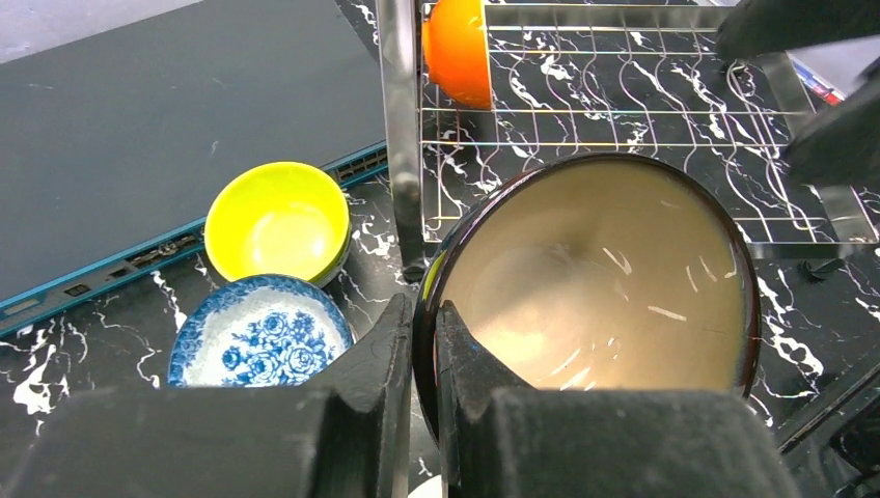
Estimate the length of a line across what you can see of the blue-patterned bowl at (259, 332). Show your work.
True span ≈ 10.9 cm
Edges: (180, 330), (349, 330)
Span in pixels = 349 - 180 = 169 px
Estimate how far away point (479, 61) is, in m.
0.377
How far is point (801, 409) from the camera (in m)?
0.368
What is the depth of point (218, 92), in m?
0.456
